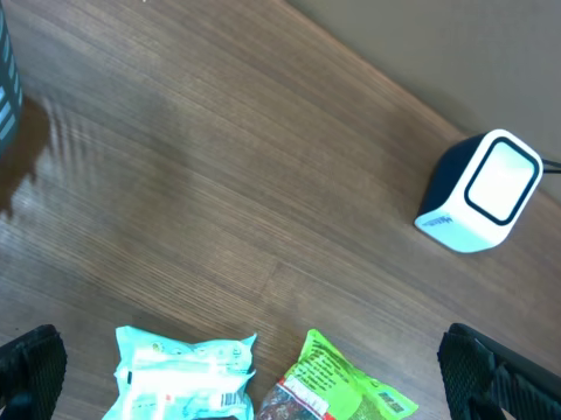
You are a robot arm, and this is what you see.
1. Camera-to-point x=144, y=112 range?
367mm, roughly.
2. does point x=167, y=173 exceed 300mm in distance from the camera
yes
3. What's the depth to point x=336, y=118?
Looks like 452mm.
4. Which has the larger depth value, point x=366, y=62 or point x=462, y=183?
Point x=366, y=62 is more distant.
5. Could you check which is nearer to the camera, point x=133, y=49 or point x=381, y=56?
Point x=133, y=49, by the look of it.
